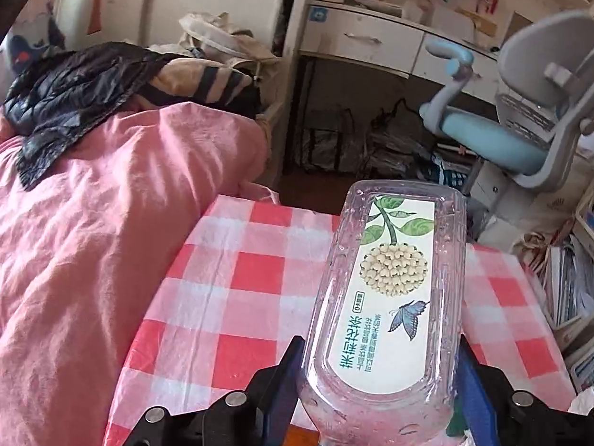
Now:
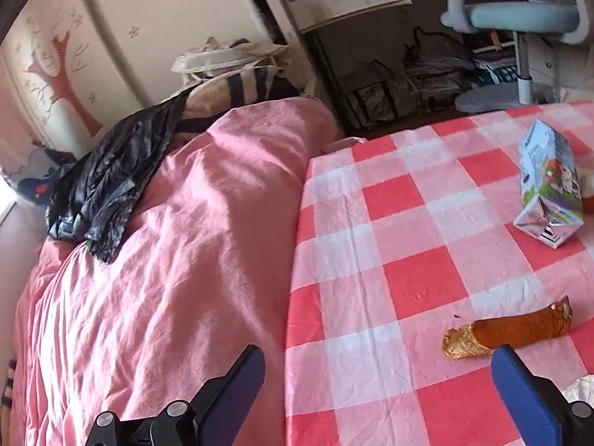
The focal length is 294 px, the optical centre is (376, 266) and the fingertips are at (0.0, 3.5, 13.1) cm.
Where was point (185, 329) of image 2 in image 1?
[56, 309]
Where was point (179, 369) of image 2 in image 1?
[41, 342]
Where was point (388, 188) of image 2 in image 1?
[259, 263]
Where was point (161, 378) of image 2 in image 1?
[26, 341]
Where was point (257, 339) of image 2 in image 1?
[105, 347]
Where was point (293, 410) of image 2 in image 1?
[113, 419]
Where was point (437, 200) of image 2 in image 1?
[291, 297]
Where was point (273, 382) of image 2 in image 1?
[106, 390]
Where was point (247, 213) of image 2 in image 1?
[141, 224]
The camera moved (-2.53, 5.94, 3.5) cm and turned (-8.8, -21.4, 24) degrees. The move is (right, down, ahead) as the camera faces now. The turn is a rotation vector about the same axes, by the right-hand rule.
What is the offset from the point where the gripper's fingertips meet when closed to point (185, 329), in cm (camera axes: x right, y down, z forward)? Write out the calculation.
Match in image 1: (56, 309)
Lens distortion: too large to triangulate
Depth ≈ 21.0 cm
Right of the camera ≈ -16.4 cm
Down from the camera ≈ 5.3 cm
Offset = (right, down, depth) - fingertips = (-16.4, 5.3, 21.0) - (0.0, 3.5, 13.1) = (-16.4, 1.8, 7.9) cm
Between the fingers? no
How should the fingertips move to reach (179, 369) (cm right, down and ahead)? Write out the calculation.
Match in image 1: (41, 342)
Lens distortion: too large to triangulate
Depth ≈ 18.7 cm
Right of the camera ≈ -15.9 cm
Down from the camera ≈ 8.3 cm
Offset = (right, down, depth) - fingertips = (-15.9, 8.3, 18.7) - (0.0, 3.5, 13.1) = (-15.9, 4.8, 5.6) cm
Between the fingers? no
